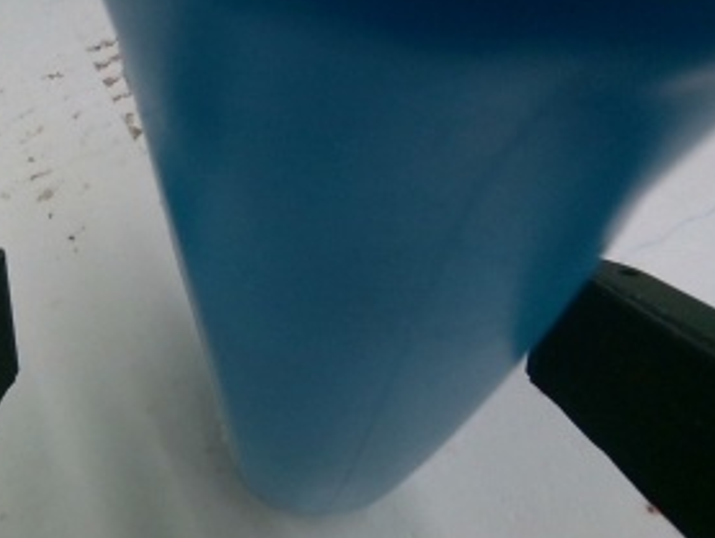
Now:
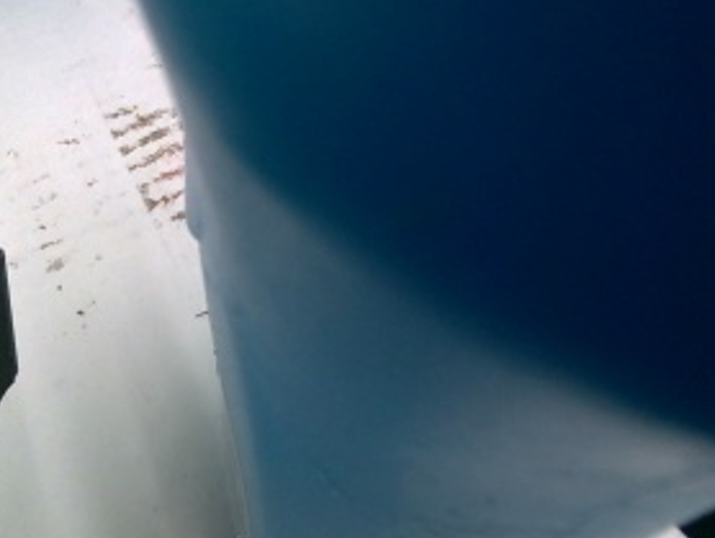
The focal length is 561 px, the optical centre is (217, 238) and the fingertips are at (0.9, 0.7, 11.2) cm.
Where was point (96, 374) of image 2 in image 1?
[89, 294]
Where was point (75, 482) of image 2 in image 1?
[74, 390]
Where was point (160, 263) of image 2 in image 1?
[146, 188]
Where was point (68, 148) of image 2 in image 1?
[52, 82]
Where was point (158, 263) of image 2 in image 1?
[143, 188]
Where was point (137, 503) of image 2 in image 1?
[131, 405]
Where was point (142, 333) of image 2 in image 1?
[131, 254]
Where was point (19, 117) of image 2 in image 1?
[2, 54]
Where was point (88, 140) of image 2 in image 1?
[72, 73]
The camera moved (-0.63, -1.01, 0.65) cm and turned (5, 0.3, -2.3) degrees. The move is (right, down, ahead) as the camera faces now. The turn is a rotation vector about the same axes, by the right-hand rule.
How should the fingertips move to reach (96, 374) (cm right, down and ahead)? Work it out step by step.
Same point in image 1: (89, 294)
Lens distortion: small
Without the rotation = (89, 294) rotated by (-5, -0.3, 2.3) degrees = (81, 339)
Parallax in y = 339 − 374 = -35 px
Pixels from centre = 339 − 238 = 101 px
Depth = (focal length × move down − pixels from centre × move ahead) ÷ parallax = (561 × (-1.01) − 101 × 0.65) ÷ (-35) = (-566.61 − 65.65) ÷ (-35) = -632.26 ÷ (-35) = 18.1 cm
Right of the camera = (x − centre x) × depth ÷ focal length = (96 − 217) × 18.1 ÷ 561 = -3.9 cm
Down from the camera = (y − centre y) × depth ÷ focal length = (374 − 238) × 18.1 ÷ 561 = 4.4 cm
From the fingertips = (right, down, depth) − fingertips = (-3.9, 4.4, 18.1) − (0.9, 0.7, 11.2) = (-4.8, 3.7, 6.9) cm
Between the fingers? no
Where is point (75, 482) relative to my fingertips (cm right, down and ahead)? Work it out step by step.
Same point in image 1: (74, 390)
Lens distortion: small
Without the rotation = (74, 390) rotated by (-5, -0.3, 2.3) degrees = (60, 438)
Parallax in y = 438 − 482 = -44 px
Pixels from centre = 438 − 238 = 200 px
Depth = (focal length × move down − pixels from centre × move ahead) ÷ parallax = (561 × (-1.01) − 200 × 0.65) ÷ (-44) = (-566.61 − 130) ÷ (-44) = -696.61 ÷ (-44) = 15.8 cm
Right of the camera = (x − centre x) × depth ÷ focal length = (75 − 217) × 15.8 ÷ 561 = -4.0 cm
Down from the camera = (y − centre y) × depth ÷ focal length = (482 − 238) × 15.8 ÷ 561 = 6.9 cm
From the fingertips = (right, down, depth) − fingertips = (-4.0, 6.9, 15.8) − (0.9, 0.7, 11.2) = (-4.9, 6.2, 4.6) cm
Between the fingers? no
